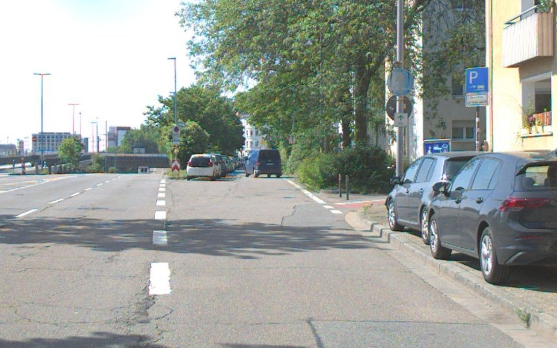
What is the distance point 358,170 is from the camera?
39.7 metres

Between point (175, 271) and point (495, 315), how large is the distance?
178 inches

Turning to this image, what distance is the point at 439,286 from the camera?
38.4 ft

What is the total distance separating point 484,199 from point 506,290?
1316 mm

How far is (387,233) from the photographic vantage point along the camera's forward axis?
18.8 m

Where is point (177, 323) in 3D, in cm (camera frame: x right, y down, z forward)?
(-92, 129, 885)

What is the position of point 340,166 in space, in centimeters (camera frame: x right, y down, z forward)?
(250, -28, 3948)

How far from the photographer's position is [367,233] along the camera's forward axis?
18.9 m

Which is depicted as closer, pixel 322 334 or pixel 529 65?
pixel 322 334

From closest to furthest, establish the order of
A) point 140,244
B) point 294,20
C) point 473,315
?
point 473,315 < point 140,244 < point 294,20

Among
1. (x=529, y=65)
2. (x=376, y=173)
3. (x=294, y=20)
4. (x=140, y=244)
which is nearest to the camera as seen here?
(x=140, y=244)

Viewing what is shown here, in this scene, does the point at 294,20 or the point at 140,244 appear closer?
the point at 140,244

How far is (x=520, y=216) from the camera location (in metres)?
10.7

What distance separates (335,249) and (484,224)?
4.70m

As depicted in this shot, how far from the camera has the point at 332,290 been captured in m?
11.1

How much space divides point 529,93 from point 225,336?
18660 millimetres

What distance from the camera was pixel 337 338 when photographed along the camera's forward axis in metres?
8.25

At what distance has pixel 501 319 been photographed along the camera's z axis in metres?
9.57

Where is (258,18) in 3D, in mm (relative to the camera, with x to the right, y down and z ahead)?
(-815, -6204, 40446)

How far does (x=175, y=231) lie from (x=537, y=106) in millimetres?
11181

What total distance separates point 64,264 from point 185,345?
5.82 meters

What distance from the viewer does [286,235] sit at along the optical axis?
1832 cm

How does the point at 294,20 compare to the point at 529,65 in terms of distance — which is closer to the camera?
the point at 529,65
